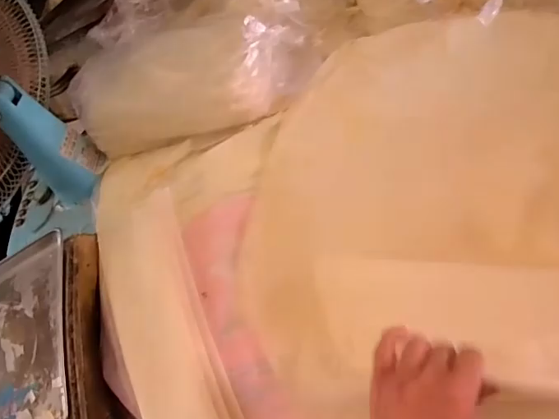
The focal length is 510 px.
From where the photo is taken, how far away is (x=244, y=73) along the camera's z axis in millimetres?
604

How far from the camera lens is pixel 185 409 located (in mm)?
424

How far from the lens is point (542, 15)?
0.56 meters

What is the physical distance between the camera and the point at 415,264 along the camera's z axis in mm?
454

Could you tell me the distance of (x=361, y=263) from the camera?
47.8cm

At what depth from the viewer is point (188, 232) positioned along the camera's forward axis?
599mm

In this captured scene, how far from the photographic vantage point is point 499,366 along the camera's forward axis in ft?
1.24

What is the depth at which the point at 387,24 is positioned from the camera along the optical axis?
0.66m
